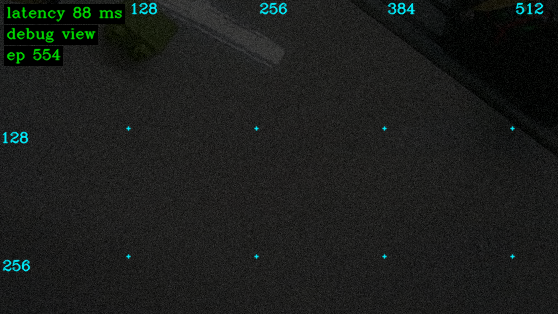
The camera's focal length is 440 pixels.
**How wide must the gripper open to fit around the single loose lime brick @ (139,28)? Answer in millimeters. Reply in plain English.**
That'd be about 31 mm.

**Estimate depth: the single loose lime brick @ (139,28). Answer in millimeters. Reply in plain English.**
238 mm.

